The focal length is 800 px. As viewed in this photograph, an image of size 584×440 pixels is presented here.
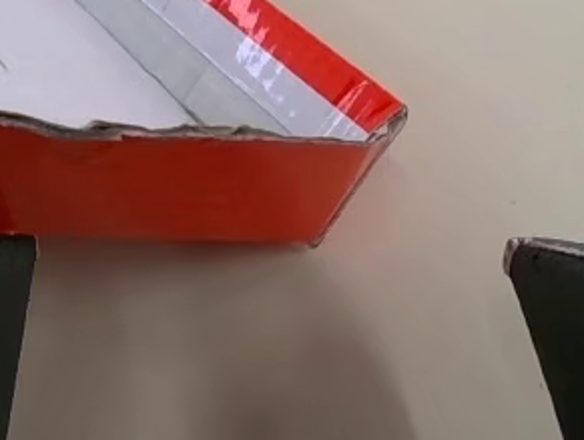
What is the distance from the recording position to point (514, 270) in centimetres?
10.4

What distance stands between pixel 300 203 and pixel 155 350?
32 mm

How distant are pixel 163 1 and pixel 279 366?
82 millimetres

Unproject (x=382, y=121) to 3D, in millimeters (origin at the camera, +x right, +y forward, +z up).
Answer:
(14, 122, 15)

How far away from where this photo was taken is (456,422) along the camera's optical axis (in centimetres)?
11.4

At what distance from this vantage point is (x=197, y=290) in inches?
4.99

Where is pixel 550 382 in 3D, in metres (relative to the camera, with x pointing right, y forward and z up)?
(0.030, 0.096, -0.019)

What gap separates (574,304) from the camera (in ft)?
0.294

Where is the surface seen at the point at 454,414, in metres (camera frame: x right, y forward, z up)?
(0.023, 0.115, -0.028)

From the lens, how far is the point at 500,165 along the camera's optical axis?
0.155 m

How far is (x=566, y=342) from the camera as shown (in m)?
0.091

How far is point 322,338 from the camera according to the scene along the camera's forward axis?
12.3cm

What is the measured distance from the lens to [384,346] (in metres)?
0.123

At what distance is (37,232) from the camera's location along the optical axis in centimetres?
9.1
